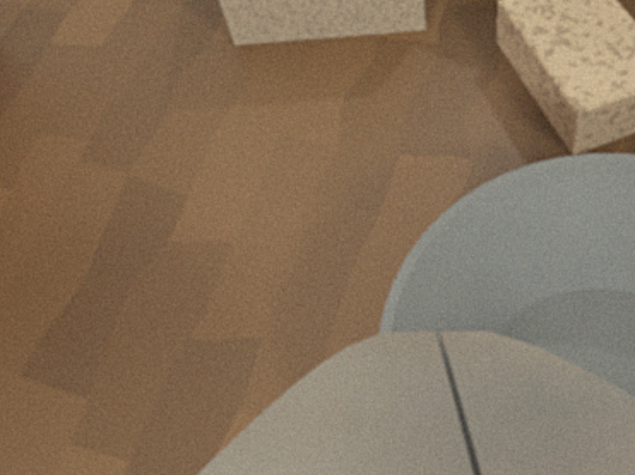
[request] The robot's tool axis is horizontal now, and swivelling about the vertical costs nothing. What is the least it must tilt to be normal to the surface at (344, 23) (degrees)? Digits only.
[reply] 0
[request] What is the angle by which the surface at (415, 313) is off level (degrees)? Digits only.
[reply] 63
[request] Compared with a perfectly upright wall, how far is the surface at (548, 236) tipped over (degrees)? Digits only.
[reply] 28
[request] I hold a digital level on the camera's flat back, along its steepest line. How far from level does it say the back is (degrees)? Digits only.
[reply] 33
